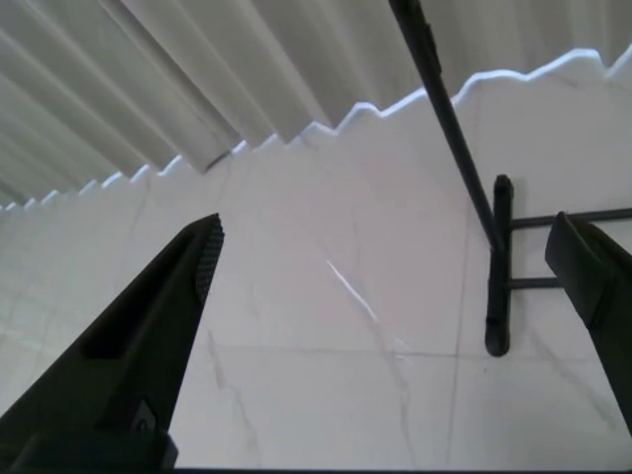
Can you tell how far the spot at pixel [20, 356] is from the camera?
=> approx. 154.2 cm
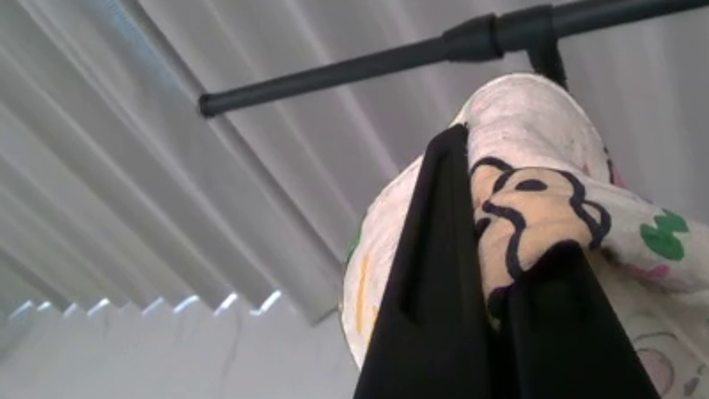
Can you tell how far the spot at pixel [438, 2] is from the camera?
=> approx. 105.8 cm
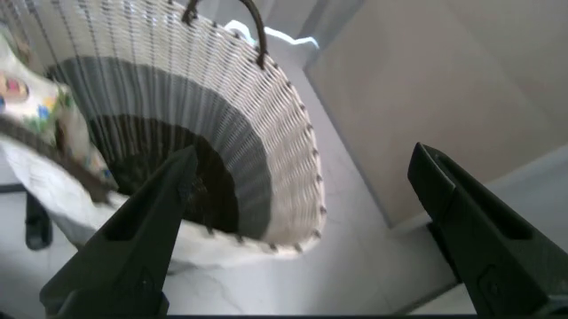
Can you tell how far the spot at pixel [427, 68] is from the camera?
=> approx. 90.4 cm
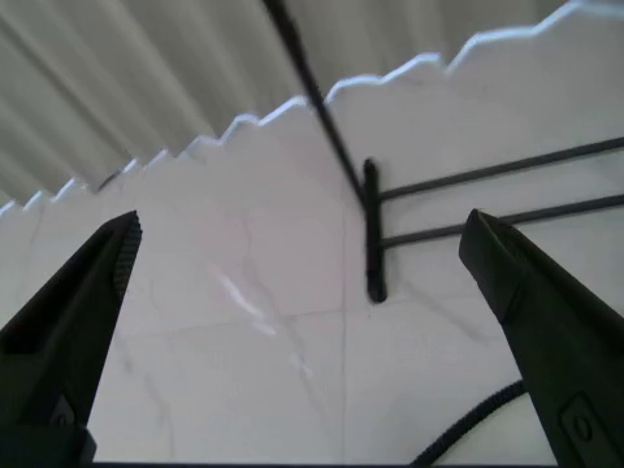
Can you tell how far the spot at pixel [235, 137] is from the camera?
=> approx. 145.4 cm
